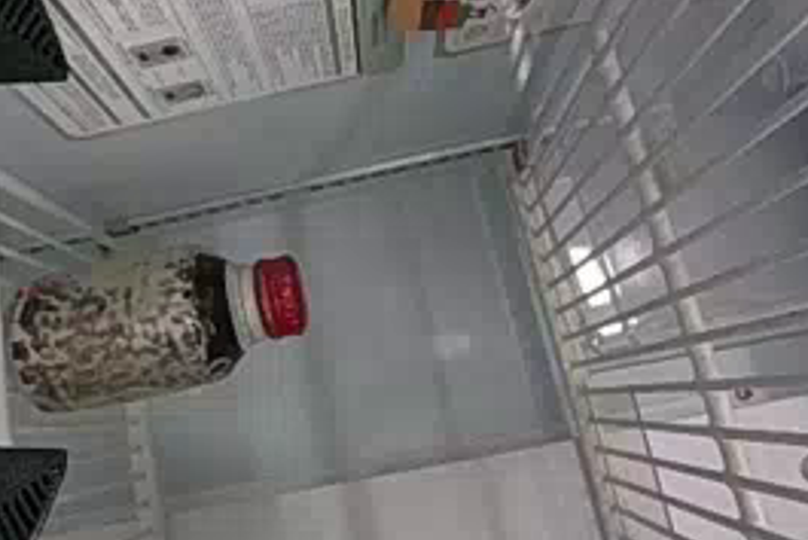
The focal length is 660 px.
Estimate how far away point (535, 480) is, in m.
0.40
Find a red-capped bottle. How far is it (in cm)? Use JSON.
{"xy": [126, 337], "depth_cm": 28.0}
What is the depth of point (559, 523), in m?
0.39
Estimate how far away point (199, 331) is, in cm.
28.1
